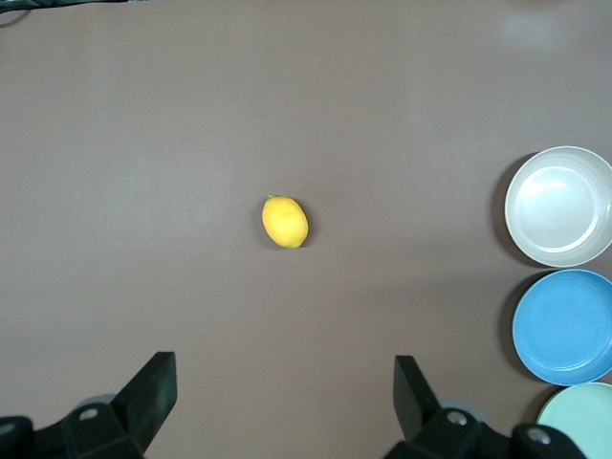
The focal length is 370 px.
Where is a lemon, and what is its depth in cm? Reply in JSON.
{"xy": [285, 224], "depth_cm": 55.6}
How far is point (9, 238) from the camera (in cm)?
61.0
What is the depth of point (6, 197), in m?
0.608
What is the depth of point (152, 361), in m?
0.137
